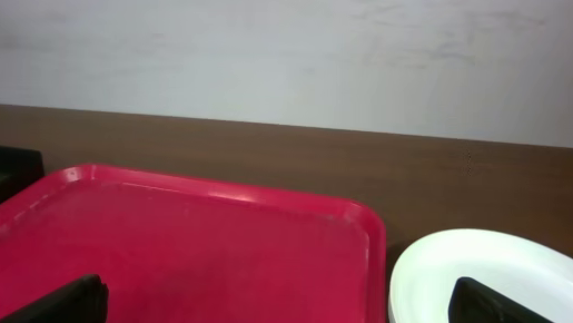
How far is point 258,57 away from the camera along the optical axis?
0.595m

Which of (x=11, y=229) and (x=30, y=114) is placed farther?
(x=30, y=114)

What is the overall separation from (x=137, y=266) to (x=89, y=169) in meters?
0.195

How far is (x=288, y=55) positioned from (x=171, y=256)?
37.4cm

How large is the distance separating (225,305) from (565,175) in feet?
1.599

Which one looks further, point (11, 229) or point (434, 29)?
point (434, 29)

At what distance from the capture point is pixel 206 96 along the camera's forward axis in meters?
0.643

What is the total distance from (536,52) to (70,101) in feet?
2.650

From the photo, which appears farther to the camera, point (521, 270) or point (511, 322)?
point (521, 270)

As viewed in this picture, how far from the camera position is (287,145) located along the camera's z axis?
57.1 centimetres

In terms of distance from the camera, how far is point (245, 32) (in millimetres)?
580

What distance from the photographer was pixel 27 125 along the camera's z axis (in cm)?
63.2

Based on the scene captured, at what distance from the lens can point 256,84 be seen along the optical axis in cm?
61.7

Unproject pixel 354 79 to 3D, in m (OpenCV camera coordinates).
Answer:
(0.109, -0.132, 0.585)

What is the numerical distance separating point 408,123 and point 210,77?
13.61 inches

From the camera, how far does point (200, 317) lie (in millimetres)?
287

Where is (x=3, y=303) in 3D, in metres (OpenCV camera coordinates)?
(-0.237, 0.119, 0.293)

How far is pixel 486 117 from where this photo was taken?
22.77 inches

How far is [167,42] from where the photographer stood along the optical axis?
0.610 meters

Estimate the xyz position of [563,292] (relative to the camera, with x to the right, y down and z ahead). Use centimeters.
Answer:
(23.0, 10.9, 30.4)

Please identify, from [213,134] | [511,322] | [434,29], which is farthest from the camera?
[213,134]

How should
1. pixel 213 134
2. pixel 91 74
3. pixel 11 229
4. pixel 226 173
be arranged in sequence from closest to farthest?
pixel 11 229
pixel 226 173
pixel 213 134
pixel 91 74

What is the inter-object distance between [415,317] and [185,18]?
539 mm
